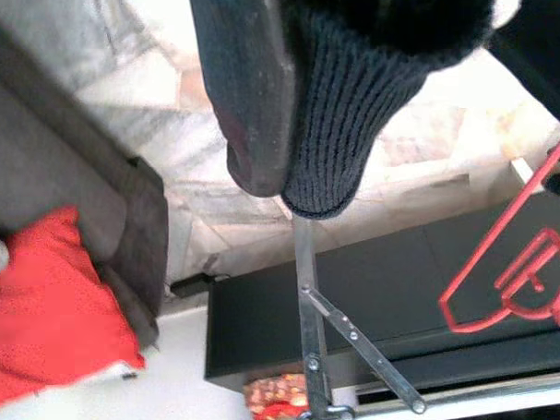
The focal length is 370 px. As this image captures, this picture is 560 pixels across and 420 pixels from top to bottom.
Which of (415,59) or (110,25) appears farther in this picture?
(110,25)

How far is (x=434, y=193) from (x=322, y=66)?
1285 mm

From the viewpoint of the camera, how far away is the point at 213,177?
1.167 meters

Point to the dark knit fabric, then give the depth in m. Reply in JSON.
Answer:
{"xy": [356, 91], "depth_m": 0.084}

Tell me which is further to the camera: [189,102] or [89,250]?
[189,102]

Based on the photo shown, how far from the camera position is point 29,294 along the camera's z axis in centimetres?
66.2

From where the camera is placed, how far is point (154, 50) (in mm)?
857

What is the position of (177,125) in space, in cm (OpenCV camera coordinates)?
(-27.8, -23.2, 100.9)

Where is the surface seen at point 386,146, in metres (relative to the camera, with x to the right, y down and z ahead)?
(0.315, -0.189, 1.090)

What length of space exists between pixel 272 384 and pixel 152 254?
505 millimetres

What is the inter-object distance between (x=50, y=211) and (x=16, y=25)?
450mm

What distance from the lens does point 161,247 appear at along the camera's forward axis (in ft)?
3.271

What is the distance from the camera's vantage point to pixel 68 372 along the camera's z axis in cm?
73.5

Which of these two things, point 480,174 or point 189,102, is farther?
point 480,174

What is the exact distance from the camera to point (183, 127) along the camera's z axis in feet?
3.340

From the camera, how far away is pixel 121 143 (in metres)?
1.046

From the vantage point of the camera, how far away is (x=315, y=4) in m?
0.073

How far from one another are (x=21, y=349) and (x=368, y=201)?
40.74 inches
